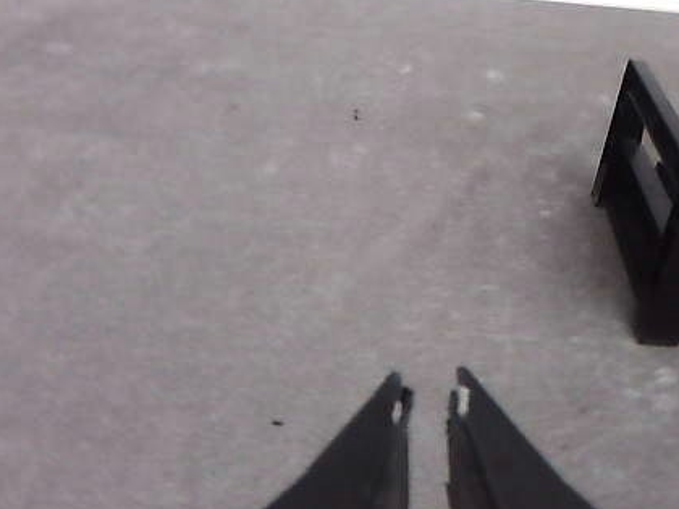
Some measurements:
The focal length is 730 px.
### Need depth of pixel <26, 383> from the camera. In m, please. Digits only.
0.282

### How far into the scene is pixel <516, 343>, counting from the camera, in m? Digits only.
0.300

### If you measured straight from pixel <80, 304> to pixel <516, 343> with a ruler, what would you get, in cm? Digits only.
17.9

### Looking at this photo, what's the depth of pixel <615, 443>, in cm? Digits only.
25.8

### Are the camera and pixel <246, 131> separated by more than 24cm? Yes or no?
Yes

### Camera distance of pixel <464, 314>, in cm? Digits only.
31.3

